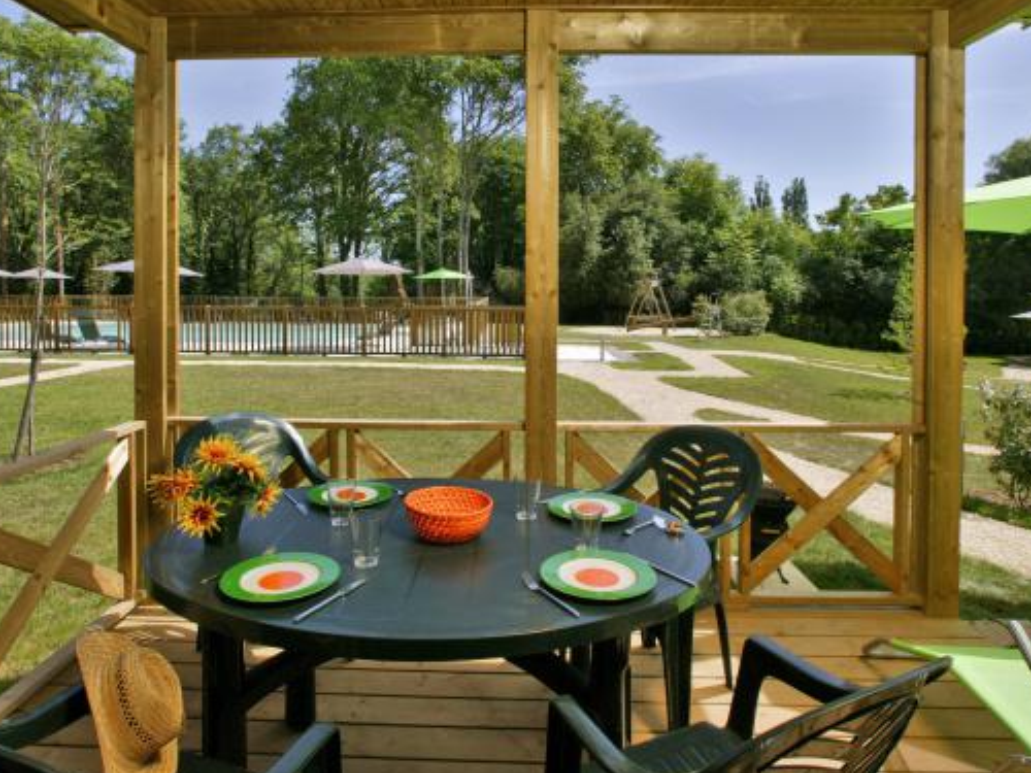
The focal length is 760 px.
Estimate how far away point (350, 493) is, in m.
2.274
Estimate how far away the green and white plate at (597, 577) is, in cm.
164.1
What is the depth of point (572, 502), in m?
2.170
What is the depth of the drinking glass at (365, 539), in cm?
171.8
